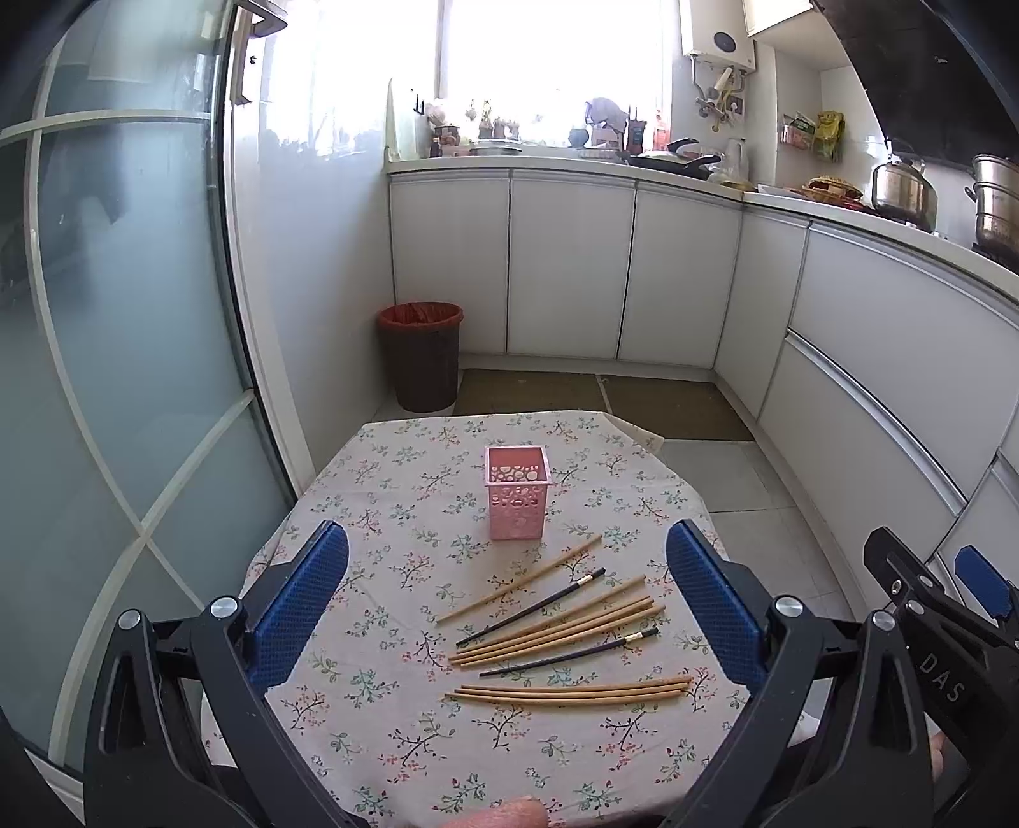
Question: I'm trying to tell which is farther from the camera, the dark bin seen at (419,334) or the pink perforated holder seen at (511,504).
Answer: The dark bin

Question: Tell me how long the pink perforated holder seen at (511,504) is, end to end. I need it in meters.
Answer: 0.121 m

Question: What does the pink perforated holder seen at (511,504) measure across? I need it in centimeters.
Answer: 6.9 cm

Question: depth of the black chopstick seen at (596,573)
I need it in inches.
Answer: 17.5 in

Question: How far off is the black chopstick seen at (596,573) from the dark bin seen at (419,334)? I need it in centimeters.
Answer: 84.5 cm

